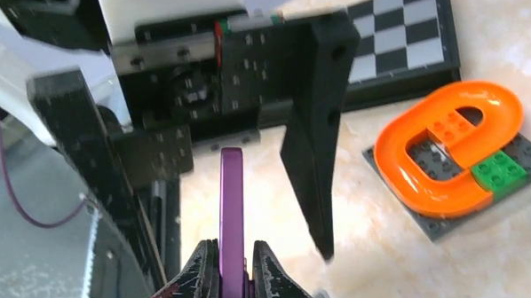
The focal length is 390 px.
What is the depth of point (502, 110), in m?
0.366
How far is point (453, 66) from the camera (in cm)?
40.2
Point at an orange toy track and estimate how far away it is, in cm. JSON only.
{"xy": [442, 199], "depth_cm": 36.0}
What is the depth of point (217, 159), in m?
0.560
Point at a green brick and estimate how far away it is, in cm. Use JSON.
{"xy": [500, 174], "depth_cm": 33.9}
